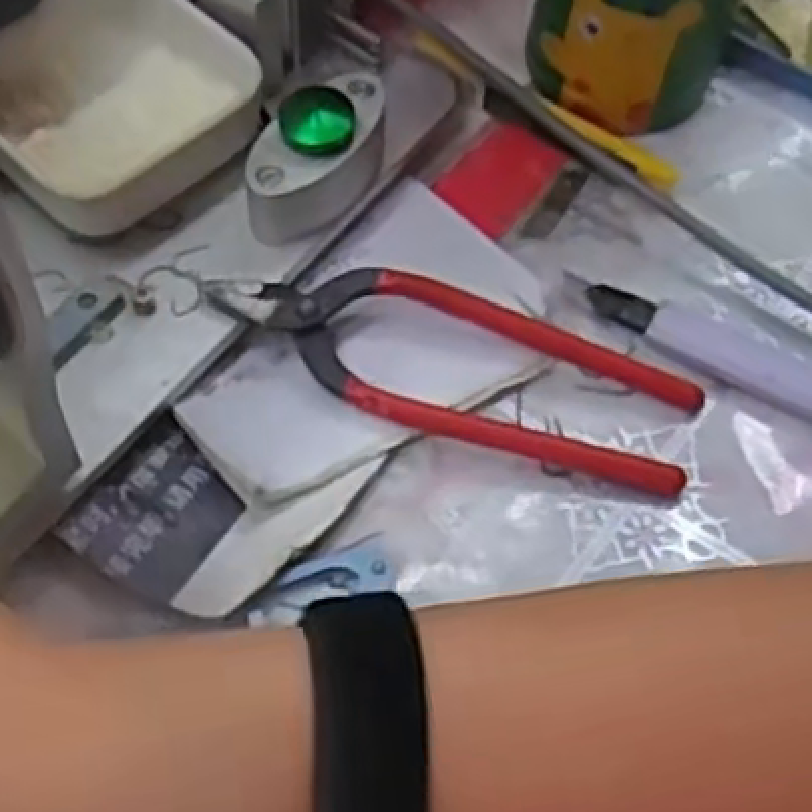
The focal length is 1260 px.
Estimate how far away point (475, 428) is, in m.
0.366
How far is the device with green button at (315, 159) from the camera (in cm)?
39.0
